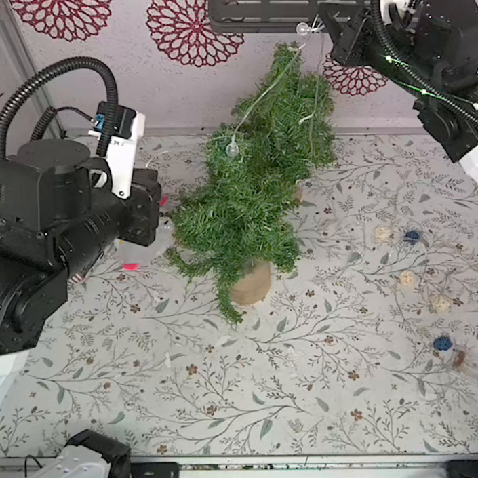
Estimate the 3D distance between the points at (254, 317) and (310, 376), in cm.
14.6
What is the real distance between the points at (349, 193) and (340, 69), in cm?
28.7
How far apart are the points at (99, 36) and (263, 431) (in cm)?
83.9
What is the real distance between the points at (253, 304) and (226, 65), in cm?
53.1
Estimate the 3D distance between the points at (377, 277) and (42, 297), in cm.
71.5
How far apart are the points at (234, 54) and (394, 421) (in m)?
0.787
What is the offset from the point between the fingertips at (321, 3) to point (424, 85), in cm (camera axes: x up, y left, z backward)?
-12.8, -10.6, 10.2
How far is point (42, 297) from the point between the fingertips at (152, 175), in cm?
24.9
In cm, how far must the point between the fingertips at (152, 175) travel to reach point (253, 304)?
42.2
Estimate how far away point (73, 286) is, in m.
0.964
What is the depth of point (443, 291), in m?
0.968
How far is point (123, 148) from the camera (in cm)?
51.5
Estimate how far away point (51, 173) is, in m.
0.401
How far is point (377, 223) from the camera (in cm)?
106.5
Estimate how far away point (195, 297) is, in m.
0.963
